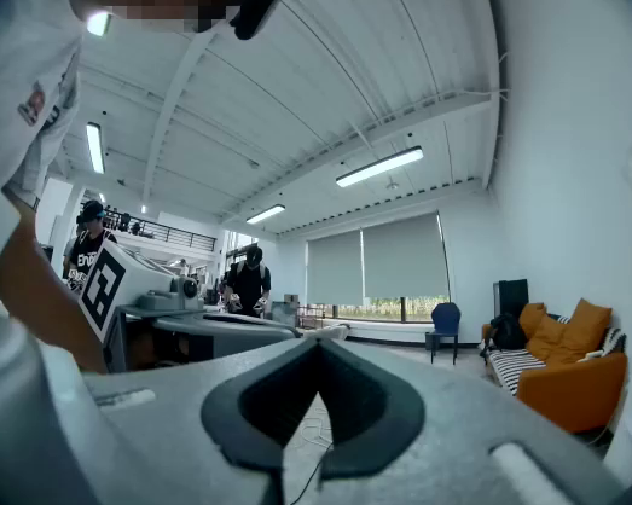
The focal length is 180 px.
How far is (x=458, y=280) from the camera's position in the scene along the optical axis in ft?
8.721

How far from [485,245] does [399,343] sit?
2.389m

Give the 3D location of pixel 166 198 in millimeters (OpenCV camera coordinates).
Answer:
(-3307, -1158, 3278)

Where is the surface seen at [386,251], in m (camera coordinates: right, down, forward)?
(1.511, -0.008, 3.774)

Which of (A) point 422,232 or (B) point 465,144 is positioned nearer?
(B) point 465,144

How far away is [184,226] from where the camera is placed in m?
4.469

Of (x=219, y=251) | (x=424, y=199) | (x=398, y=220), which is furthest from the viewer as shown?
(x=219, y=251)

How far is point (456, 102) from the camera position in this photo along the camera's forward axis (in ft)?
4.185

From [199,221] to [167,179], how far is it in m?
1.409

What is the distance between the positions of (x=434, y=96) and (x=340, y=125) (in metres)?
1.123

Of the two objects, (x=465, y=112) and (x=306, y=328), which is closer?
(x=465, y=112)

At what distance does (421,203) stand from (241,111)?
3.432m

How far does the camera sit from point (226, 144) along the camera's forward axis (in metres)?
2.104

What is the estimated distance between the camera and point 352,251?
426.7cm

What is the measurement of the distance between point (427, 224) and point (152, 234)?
21.726ft

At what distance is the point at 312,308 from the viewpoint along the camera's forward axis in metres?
4.543

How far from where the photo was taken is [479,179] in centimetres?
254.1

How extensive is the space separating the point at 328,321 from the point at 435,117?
426.9 centimetres

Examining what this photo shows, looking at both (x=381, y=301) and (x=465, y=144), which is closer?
(x=465, y=144)

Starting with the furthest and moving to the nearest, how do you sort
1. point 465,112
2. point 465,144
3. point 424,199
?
point 424,199, point 465,144, point 465,112

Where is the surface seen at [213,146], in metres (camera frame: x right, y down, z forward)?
(-1.431, -1.453, 2.117)

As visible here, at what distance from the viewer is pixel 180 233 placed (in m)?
4.445

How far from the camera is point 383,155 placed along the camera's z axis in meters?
2.348
